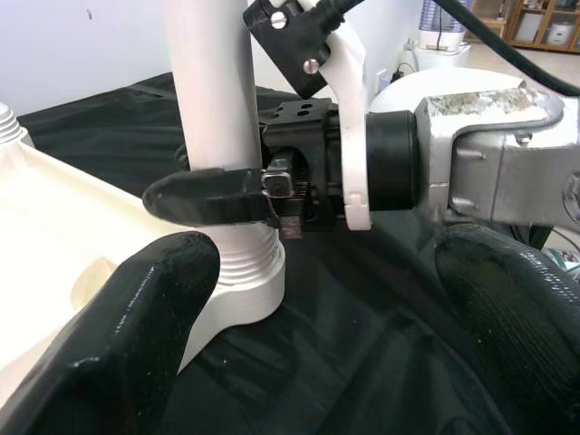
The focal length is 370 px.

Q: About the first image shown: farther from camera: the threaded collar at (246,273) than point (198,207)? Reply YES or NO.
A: YES
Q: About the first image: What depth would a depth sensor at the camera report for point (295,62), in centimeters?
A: approx. 13.2 centimeters
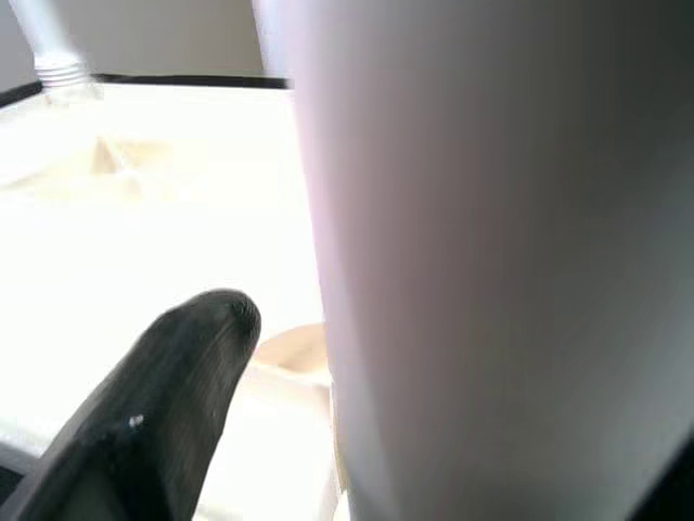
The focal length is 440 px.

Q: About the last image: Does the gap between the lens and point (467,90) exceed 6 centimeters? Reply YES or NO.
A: NO
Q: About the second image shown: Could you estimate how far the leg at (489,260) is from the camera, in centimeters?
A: approx. 5.1 centimeters
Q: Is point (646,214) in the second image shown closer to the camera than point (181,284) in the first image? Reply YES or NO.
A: YES
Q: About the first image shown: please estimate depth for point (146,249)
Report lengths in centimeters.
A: approx. 8.2 centimeters
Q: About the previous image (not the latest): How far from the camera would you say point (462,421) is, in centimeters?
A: approx. 18.7 centimeters
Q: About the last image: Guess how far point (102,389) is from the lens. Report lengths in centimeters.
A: approx. 6.4 centimeters
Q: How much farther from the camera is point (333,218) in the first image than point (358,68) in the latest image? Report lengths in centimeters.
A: 10.7 centimeters
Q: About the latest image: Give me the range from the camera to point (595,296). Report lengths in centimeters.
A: approx. 5.3 centimeters
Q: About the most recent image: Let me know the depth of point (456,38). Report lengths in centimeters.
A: approx. 4.1 centimeters
